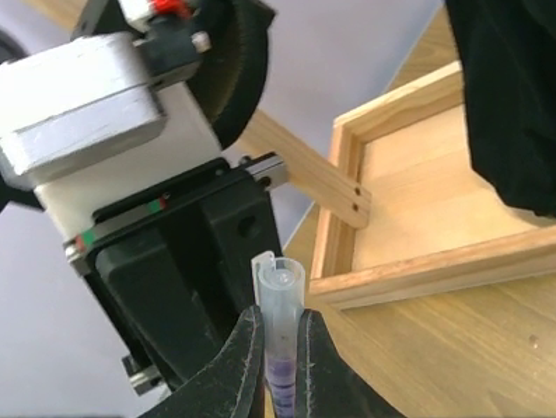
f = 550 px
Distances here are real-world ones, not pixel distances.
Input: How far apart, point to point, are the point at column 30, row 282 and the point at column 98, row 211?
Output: 52.9 centimeters.
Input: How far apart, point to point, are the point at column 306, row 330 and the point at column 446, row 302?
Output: 42.4 centimeters.
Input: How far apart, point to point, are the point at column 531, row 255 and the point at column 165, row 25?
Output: 37.6 centimeters.
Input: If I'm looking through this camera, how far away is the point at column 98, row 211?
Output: 18.0 centimeters.
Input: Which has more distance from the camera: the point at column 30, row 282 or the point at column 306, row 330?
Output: The point at column 30, row 282.
